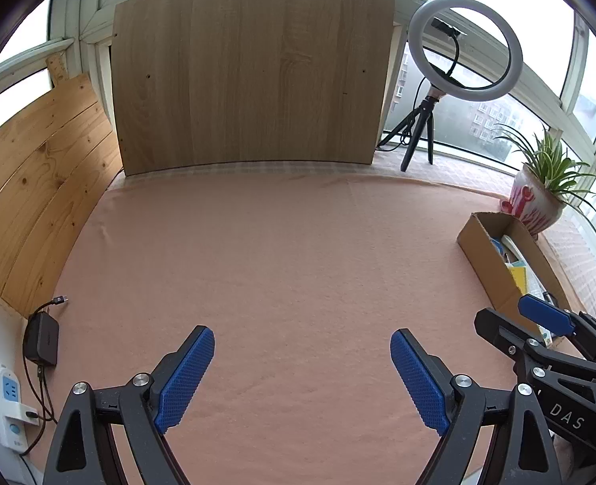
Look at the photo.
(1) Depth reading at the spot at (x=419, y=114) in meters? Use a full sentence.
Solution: The depth of the spot at (x=419, y=114) is 0.462 meters.
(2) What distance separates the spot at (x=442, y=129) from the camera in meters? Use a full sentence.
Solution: The spot at (x=442, y=129) sits 0.604 meters from the camera.
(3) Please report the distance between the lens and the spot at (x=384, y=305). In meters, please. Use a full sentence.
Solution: Relative to the camera, the spot at (x=384, y=305) sits at a depth of 0.278 meters.
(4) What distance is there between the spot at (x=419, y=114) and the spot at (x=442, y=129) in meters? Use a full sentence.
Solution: The direct distance between the spot at (x=419, y=114) and the spot at (x=442, y=129) works out to 0.223 meters.
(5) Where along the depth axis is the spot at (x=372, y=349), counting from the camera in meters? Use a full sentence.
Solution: The estimated depth of the spot at (x=372, y=349) from the camera is 0.239 meters.
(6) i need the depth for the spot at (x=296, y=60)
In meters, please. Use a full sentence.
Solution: The depth of the spot at (x=296, y=60) is 0.359 meters.
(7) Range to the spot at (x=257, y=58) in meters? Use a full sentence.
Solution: The depth of the spot at (x=257, y=58) is 0.347 meters.
